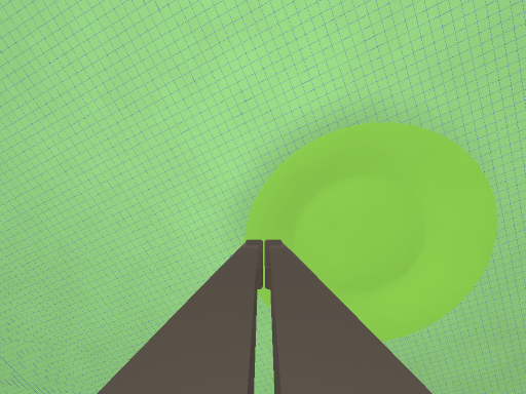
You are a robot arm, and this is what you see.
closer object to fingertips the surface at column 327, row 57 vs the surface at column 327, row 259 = surface at column 327, row 259
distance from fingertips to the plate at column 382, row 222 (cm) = 16
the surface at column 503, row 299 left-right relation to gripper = right
